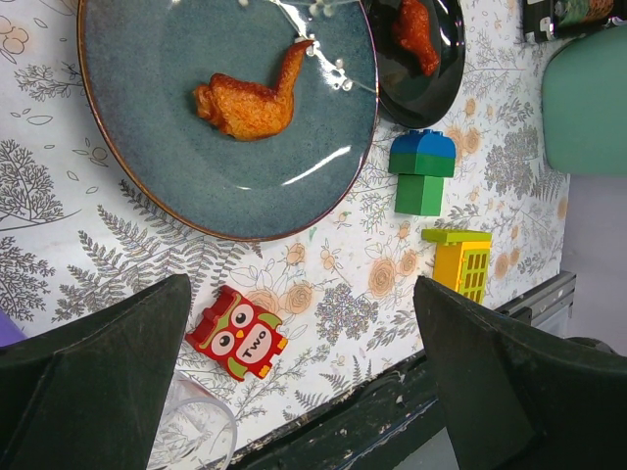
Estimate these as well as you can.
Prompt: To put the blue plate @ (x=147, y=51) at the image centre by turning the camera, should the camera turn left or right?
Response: left

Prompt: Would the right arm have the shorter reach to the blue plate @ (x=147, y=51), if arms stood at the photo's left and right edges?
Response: no

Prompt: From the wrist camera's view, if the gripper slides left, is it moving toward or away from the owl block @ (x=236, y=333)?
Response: toward

